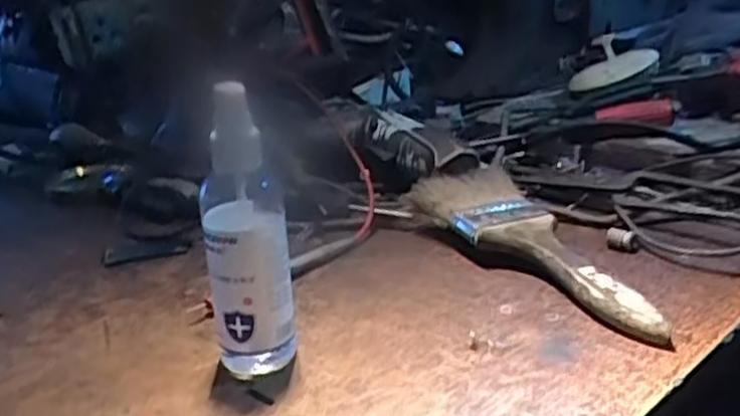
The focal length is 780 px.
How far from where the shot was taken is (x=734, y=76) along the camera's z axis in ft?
2.032

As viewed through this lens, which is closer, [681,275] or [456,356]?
[456,356]

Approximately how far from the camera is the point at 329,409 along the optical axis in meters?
0.355

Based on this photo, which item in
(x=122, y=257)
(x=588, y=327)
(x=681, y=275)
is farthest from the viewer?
(x=122, y=257)

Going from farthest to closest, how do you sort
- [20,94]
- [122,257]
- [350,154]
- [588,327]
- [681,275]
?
[20,94] → [350,154] → [122,257] → [681,275] → [588,327]

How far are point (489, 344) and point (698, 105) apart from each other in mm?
352

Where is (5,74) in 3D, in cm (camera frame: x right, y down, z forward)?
(-54.3, -19.8, 115.8)

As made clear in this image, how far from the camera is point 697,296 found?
0.435m

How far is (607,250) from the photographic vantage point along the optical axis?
0.488m

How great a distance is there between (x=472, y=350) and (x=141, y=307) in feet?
0.640

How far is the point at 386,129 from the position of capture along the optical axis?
0.618 meters

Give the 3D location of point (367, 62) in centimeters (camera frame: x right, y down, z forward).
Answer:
(-0.3, -14.6, 78.3)

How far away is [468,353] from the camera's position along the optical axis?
1.285 feet

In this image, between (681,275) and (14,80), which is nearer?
(681,275)

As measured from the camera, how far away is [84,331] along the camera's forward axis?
0.434m

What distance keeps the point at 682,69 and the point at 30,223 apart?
0.552 metres

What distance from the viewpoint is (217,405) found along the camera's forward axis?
36.3 centimetres

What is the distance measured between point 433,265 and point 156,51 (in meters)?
0.397

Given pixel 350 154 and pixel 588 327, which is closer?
pixel 588 327

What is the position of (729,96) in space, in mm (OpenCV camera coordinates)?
(287, -89, 622)

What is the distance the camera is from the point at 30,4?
2.371 feet

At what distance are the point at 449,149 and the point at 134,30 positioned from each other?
34.8 cm

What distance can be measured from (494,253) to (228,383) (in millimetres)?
181
